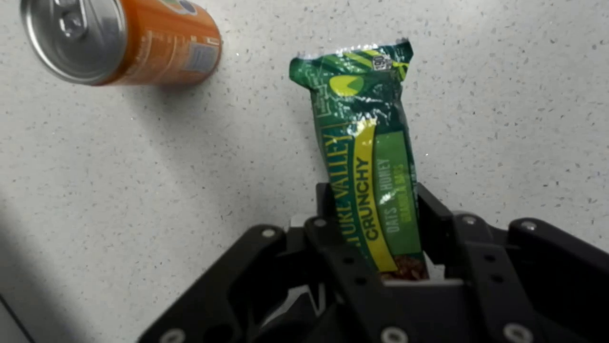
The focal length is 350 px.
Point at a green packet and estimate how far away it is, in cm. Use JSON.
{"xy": [364, 156], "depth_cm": 14.2}
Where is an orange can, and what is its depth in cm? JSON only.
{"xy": [171, 43], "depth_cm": 18.7}
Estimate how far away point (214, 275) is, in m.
0.098
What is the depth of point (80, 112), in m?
0.286
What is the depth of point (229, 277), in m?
0.096
